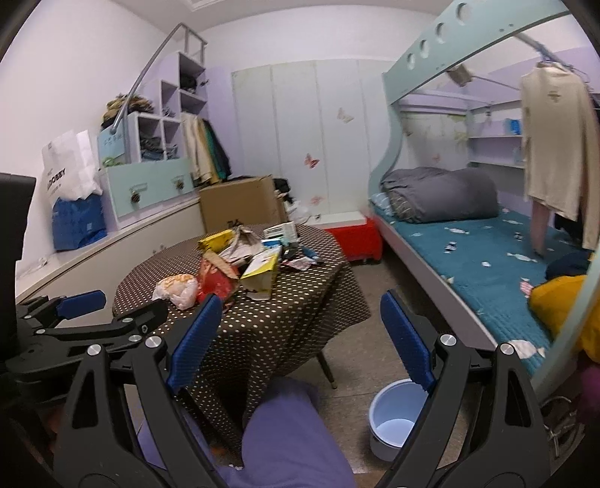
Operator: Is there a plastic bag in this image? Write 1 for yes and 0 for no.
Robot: 1
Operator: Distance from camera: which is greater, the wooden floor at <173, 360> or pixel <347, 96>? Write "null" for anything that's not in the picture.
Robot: null
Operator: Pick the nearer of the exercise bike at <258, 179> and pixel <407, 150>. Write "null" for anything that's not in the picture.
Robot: null
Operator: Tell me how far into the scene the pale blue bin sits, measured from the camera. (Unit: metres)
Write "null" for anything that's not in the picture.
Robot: 0.59 metres.
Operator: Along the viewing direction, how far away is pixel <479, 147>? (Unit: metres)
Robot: 1.66 metres.
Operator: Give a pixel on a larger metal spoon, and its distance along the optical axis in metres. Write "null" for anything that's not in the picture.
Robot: null
